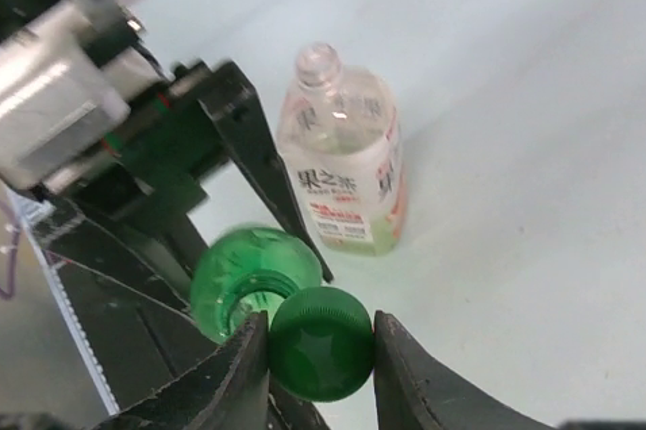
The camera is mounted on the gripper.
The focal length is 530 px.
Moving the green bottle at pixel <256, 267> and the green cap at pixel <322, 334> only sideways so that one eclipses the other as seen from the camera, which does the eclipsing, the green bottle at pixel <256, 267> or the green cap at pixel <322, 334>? The green cap.
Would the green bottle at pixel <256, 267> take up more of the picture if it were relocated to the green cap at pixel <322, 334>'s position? Yes.
